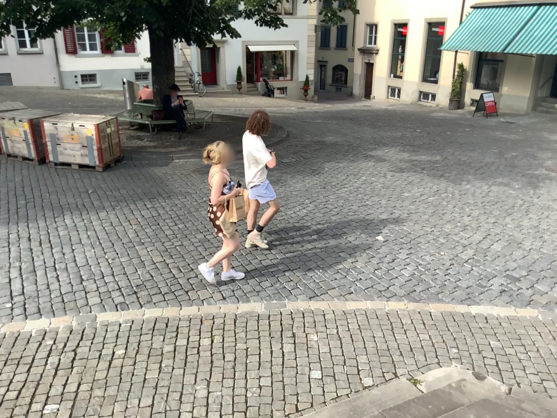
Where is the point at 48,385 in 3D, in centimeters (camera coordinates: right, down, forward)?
(-181, 141, 368)

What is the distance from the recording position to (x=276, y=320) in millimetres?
4668

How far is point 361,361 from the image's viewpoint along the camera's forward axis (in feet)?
13.3

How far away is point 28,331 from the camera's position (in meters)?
4.41

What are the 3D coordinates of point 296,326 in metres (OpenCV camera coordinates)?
(0.22, 1.16, 4.54)

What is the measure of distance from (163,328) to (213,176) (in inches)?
64.6

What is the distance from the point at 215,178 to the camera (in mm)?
4965

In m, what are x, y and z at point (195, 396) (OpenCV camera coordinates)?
(-0.62, 1.47, 3.63)

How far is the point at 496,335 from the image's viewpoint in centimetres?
455

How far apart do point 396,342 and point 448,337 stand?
0.54m

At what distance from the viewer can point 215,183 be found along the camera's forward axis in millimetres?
4988

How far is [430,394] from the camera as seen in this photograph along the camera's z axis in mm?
3426

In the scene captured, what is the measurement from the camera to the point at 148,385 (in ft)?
12.2

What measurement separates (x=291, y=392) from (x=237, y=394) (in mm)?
433

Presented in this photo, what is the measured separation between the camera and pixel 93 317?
468 cm
